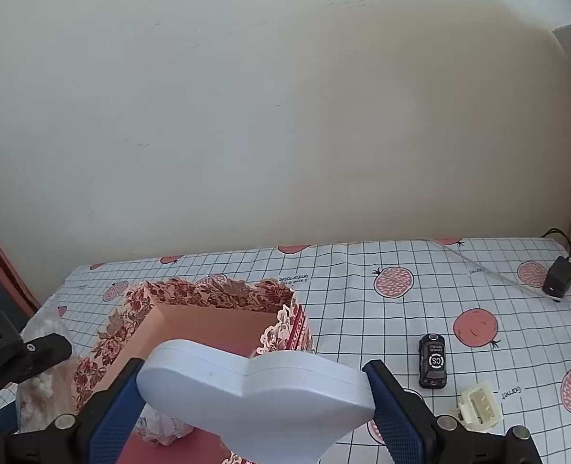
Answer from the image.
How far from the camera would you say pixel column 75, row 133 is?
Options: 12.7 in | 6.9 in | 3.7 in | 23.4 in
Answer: 23.4 in
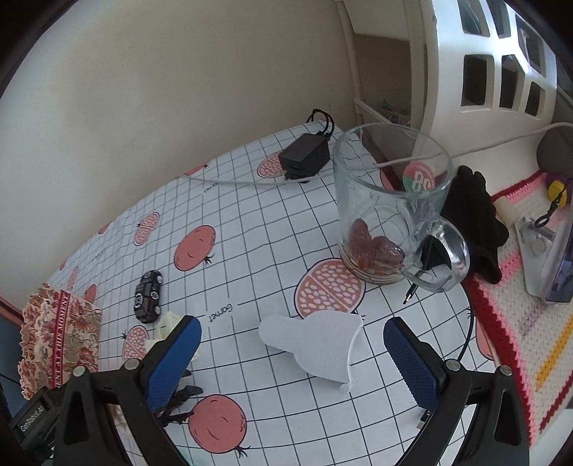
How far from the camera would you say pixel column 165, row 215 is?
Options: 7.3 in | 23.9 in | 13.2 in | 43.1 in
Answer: 13.2 in
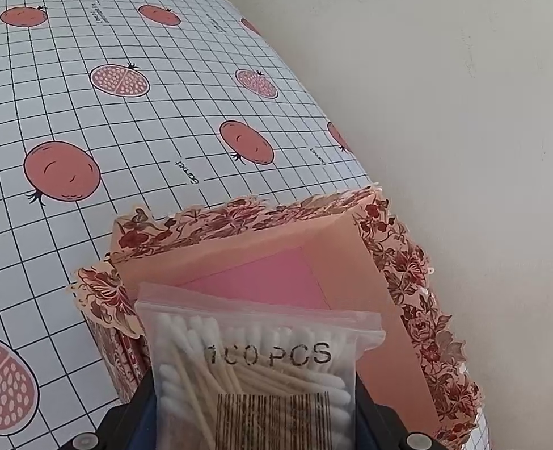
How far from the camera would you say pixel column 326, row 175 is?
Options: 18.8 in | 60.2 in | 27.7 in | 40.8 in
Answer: 18.8 in
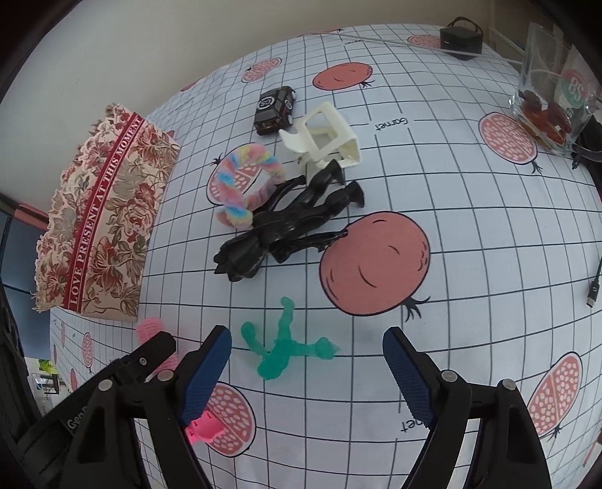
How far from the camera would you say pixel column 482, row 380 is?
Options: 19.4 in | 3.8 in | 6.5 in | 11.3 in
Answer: 3.8 in
